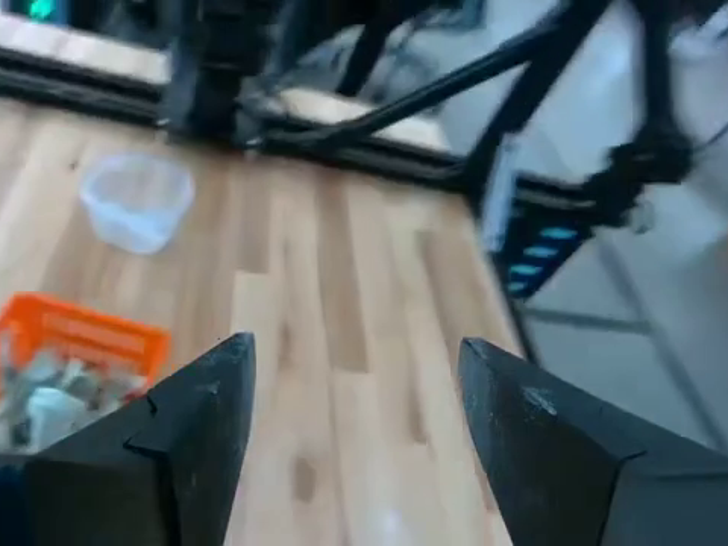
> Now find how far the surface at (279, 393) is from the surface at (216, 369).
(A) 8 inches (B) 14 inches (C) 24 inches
B
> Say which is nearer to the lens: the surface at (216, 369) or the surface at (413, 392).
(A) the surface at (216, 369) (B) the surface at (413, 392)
A
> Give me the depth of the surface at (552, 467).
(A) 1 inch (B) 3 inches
B
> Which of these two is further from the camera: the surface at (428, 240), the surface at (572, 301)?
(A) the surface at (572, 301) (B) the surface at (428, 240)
A
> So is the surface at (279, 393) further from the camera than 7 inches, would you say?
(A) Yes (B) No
A
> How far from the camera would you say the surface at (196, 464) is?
3 inches
